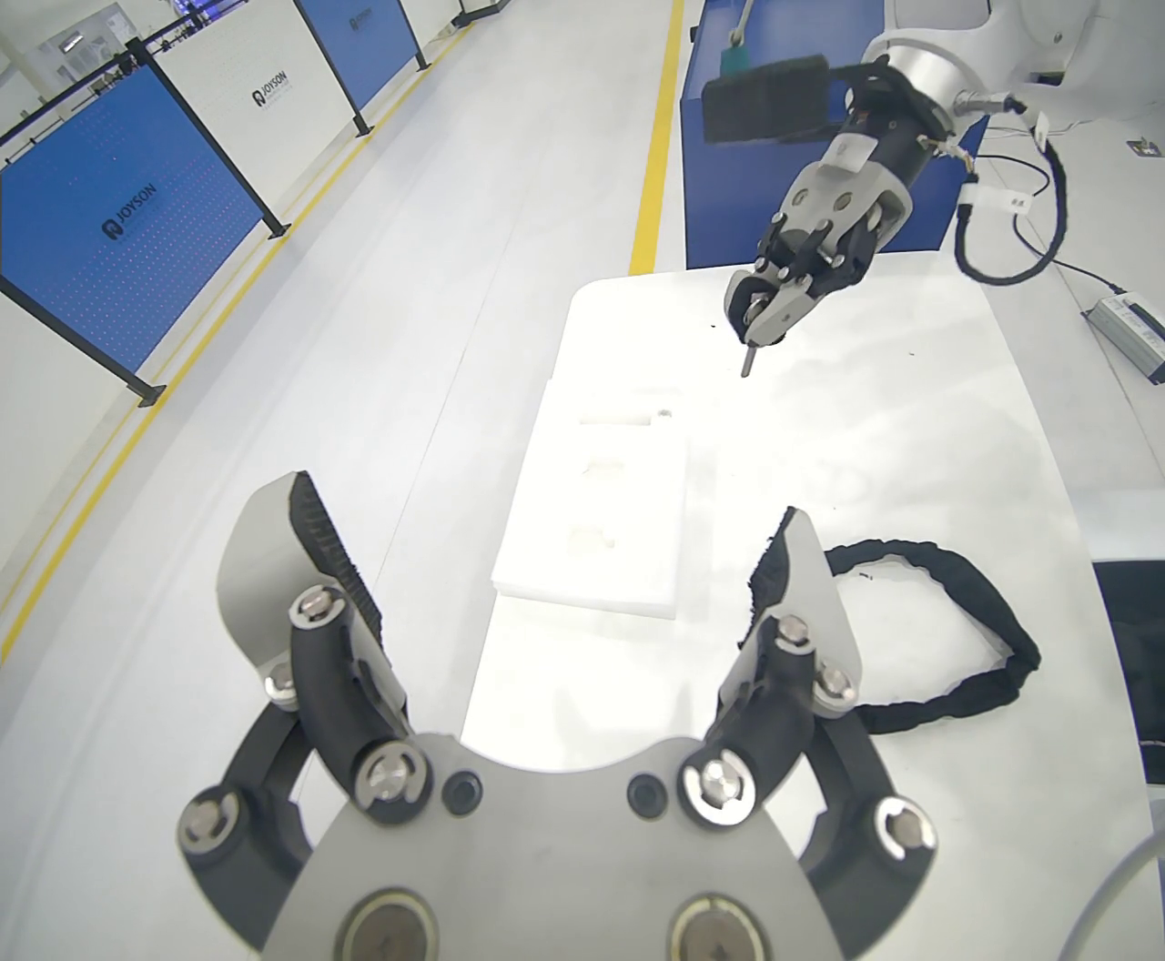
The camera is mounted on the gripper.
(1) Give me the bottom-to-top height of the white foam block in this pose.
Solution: 3.8 centimeters
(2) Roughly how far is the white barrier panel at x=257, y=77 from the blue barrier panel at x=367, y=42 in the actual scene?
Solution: 142.8 centimeters
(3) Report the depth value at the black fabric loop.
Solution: 37.6 centimeters
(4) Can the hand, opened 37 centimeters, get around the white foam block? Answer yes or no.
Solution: yes
